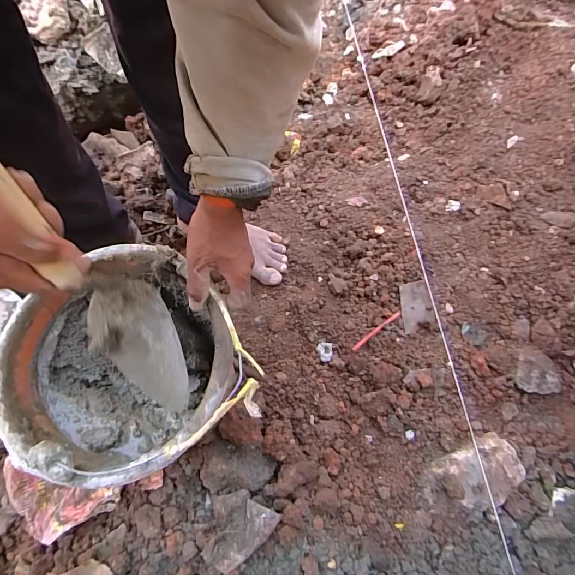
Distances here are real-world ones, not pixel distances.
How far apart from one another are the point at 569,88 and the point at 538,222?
1.165ft

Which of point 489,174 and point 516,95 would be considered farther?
point 516,95

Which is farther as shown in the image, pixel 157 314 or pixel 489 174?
pixel 489 174

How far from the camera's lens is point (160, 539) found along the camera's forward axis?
0.487 m

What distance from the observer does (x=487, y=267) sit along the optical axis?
0.711m

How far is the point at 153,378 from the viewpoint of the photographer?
0.407m

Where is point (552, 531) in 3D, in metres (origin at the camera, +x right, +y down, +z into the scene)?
(0.367, 0.338, 0.527)

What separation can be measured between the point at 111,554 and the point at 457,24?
1.183 metres

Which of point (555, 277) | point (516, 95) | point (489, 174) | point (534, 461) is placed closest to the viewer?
point (534, 461)

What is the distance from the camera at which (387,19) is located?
1.027m

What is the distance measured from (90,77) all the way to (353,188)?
0.560m

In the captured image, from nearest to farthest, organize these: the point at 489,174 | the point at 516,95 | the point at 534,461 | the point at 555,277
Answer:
the point at 534,461 < the point at 555,277 < the point at 489,174 < the point at 516,95

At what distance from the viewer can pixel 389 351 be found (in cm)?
63.6

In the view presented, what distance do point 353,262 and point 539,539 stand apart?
49.7 cm

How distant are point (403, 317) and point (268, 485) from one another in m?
0.352

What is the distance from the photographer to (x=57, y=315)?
50.4cm

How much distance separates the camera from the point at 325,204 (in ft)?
2.601

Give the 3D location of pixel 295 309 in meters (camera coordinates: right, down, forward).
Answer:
(0.014, 0.038, 0.671)

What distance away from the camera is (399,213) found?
2.505 feet

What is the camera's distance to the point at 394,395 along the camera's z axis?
0.580 metres

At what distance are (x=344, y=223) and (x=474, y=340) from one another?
320 mm

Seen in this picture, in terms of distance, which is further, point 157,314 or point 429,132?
point 429,132

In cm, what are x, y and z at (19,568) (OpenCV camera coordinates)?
(-33.4, 35.1, 47.5)
